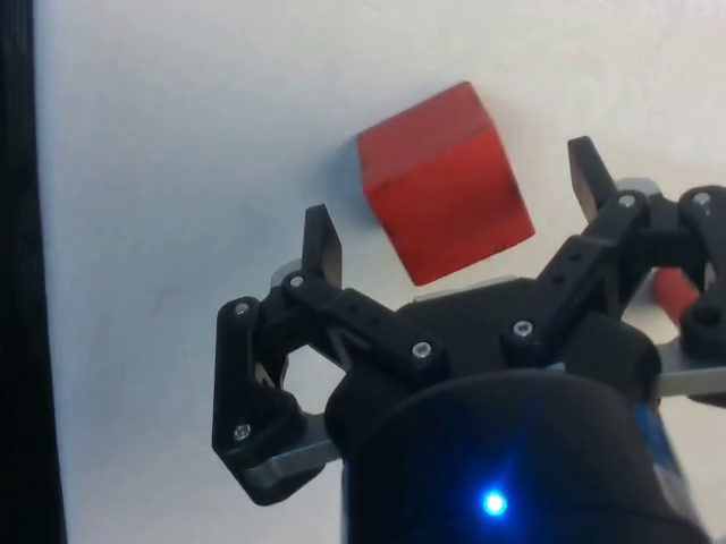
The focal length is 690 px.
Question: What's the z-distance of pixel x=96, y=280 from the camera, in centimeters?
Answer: Close to 30.9 centimeters.

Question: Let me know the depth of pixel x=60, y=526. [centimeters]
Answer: 40.4 centimeters.

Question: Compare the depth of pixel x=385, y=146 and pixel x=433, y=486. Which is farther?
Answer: That would be pixel x=385, y=146.

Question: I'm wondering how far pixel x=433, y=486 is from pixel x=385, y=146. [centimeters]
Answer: About 16.7 centimeters, straight-line.

